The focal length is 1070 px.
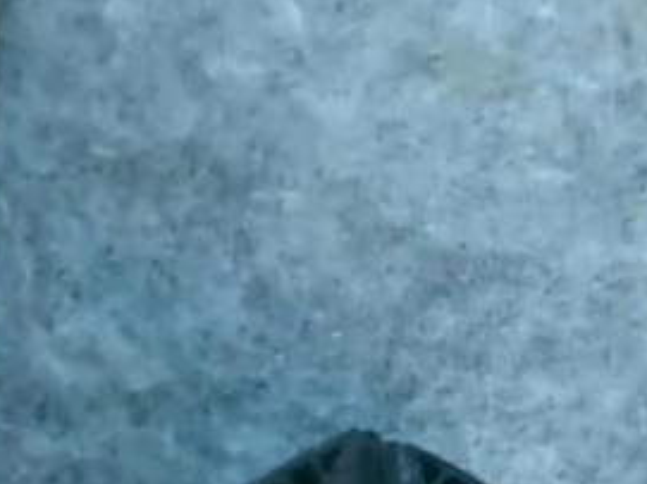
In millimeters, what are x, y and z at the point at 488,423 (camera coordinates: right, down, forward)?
(20, 22, 131)

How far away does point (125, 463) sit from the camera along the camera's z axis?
0.461 feet

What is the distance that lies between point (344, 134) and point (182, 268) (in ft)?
0.089

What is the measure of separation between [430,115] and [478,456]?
44 millimetres

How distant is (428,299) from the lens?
0.441 ft

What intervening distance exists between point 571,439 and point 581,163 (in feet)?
0.113

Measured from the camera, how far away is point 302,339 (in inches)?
5.41

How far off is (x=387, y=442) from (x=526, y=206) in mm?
34

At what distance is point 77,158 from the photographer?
14.7cm

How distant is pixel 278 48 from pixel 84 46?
26mm

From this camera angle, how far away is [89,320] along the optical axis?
144 mm

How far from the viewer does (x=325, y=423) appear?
135 mm

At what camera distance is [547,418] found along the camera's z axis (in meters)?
0.129

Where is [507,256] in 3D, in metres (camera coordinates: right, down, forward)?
(0.023, 0.002, 0.133)

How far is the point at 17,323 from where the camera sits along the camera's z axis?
0.479 ft

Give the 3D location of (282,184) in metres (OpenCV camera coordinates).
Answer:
(-0.005, -0.007, 0.140)

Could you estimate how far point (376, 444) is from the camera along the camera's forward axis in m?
0.128

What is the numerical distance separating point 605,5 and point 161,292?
0.068 metres
